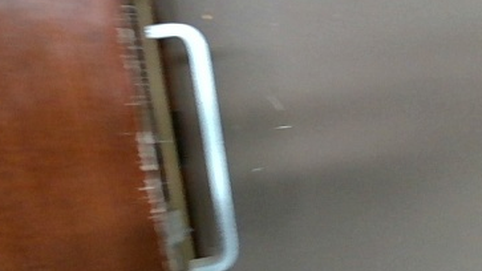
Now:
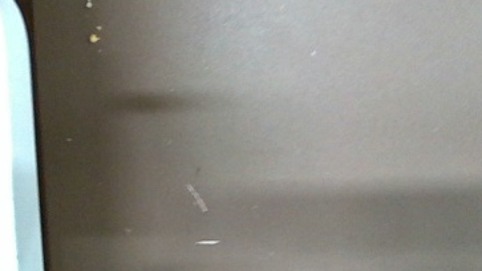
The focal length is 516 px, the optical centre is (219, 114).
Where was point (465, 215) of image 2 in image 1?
[418, 92]
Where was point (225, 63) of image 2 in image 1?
[286, 24]
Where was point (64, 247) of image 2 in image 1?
[197, 144]
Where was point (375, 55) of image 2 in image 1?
[368, 12]
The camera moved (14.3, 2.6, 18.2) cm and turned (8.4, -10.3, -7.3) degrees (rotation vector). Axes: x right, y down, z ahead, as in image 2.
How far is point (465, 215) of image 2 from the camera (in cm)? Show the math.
Same point in image 1: (418, 92)
Lens distortion: small
Corrected for the turn = (418, 92) rotated by (-8.4, 10.3, 7.3) degrees = (532, 204)
Shift in x = 532 - 465 = 67 px
Pixels from centre = 532 - 219 = 313 px
Depth = (focal length * move right - pixels from centre * move ahead) / shift = (516 * 14.3 - 313 * 18.2) / 67 = (7378.8 - 5696.6) / 67 = 1682.2 / 67 = 25.1 cm
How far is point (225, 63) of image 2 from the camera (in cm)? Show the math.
Same point in image 1: (286, 24)
Lens distortion: small
Corrected for the turn = (286, 24) rotated by (-8.4, 10.3, 7.3) degrees = (388, 114)
Shift in x = 388 - 225 = 163 px
Pixels from centre = 388 - 219 = 169 px
Depth = (focal length * move right - pixels from centre * move ahead) / shift = (516 * 14.3 - 169 * 18.2) / 163 = (7378.8 - 3075.8) / 163 = 4303 / 163 = 26.4 cm
